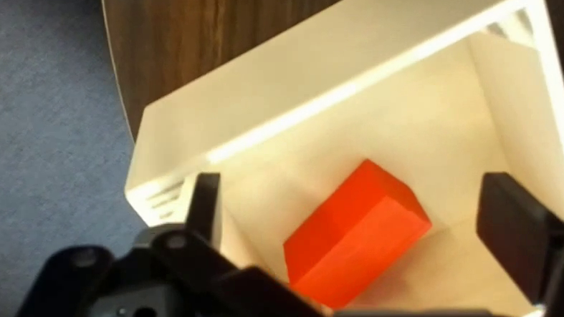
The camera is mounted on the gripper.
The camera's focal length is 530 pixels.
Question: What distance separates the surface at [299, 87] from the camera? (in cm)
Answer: 16.0 centimeters.

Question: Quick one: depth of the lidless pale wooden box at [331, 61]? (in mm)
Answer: 163 millimeters, roughly.

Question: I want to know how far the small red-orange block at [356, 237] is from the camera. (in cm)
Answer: Around 21.6 centimeters.

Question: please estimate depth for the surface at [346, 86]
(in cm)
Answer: The depth is 14.9 centimeters.

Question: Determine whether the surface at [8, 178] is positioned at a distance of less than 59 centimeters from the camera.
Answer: No

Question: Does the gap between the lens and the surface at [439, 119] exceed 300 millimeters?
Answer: No

